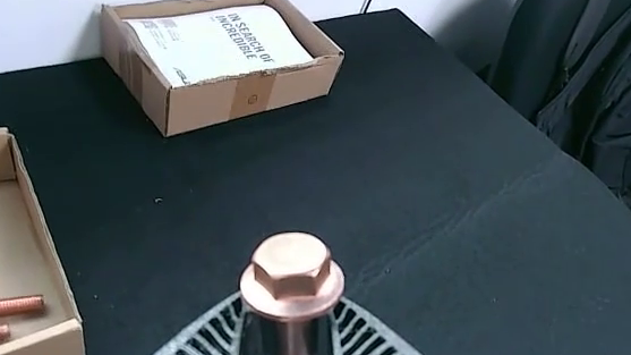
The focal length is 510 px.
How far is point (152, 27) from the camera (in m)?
0.401
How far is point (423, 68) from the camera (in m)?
0.598
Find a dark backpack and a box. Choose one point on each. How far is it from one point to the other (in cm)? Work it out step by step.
Dark backpack: at (599, 39), depth ≈ 72.6 cm
Box: at (184, 109), depth ≈ 38.2 cm
Difference in the image plane ≈ 51.4 cm
Depth difference = 72.6 − 38.2 = 34.4 cm
Straight-line distance = √(difference in the image plane² + depth difference²) = √(51.4² + 34.4²) = 61.8 cm
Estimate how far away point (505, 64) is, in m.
0.741
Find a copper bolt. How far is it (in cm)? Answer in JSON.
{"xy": [292, 282], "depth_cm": 10.7}
